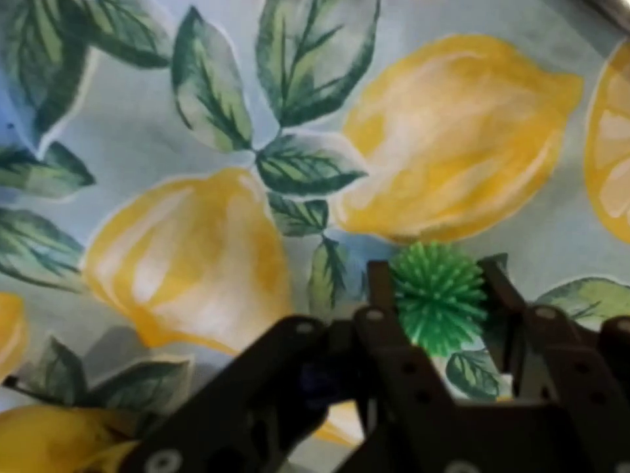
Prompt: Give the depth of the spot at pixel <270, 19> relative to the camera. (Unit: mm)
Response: 148 mm

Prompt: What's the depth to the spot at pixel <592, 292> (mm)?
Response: 175 mm

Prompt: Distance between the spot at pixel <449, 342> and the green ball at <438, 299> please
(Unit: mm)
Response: 16 mm

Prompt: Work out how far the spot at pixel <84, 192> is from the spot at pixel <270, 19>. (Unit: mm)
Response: 77 mm

